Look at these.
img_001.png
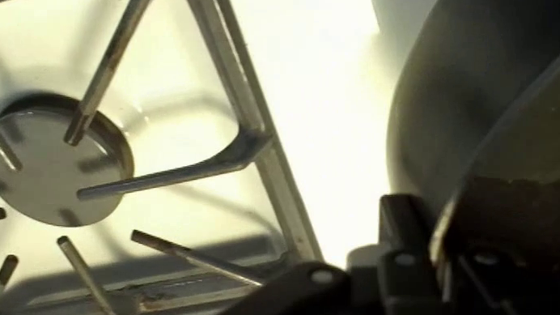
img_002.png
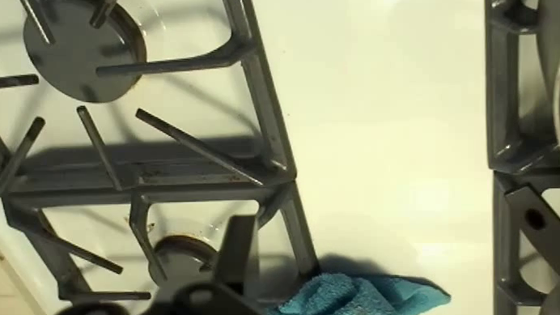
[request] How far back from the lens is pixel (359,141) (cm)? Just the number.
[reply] 41.7
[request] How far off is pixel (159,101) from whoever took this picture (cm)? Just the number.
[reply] 44.4
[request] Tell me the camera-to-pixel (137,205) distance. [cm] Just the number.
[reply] 48.3
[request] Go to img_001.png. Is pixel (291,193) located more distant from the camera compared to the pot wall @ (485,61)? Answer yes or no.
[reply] Yes
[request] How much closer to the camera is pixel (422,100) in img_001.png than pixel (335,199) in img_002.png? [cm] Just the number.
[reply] 30.1
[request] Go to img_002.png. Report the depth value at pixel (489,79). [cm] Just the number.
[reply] 36.6
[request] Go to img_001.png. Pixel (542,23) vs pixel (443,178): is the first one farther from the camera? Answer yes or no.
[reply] No
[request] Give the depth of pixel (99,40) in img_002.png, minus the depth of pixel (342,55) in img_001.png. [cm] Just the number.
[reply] 11.6
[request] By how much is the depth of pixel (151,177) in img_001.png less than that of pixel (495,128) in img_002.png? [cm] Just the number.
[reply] 8.0
